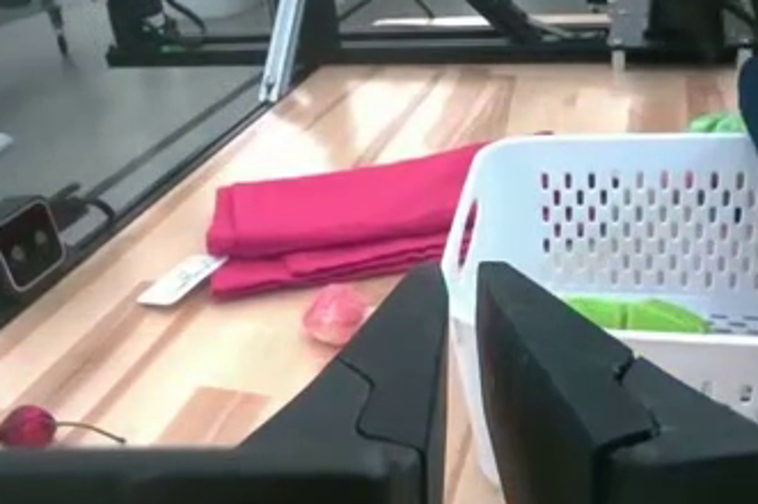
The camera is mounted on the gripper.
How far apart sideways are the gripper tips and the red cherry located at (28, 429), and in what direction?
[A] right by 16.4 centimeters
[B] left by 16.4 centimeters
B
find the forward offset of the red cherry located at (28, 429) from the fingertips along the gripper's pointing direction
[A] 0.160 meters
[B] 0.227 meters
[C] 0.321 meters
A
